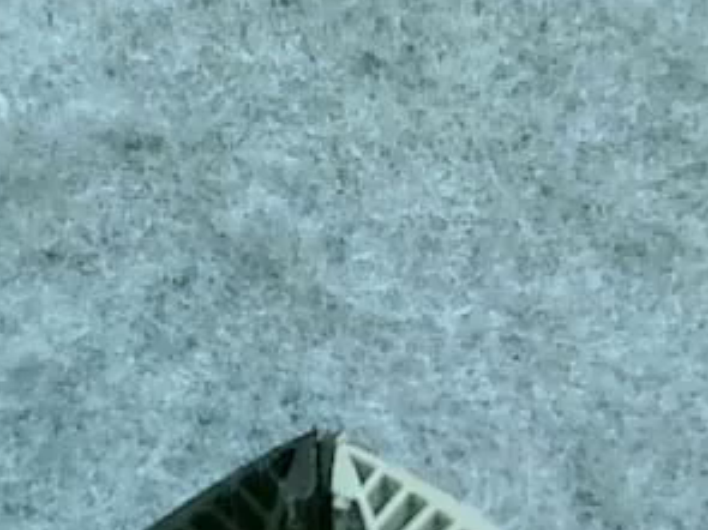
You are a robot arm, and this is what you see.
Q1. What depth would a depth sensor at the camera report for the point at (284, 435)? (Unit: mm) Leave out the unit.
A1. 130

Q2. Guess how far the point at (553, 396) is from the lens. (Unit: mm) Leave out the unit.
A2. 128

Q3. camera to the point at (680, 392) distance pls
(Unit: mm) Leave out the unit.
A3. 127

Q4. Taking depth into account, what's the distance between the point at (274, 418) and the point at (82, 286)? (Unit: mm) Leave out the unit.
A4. 28

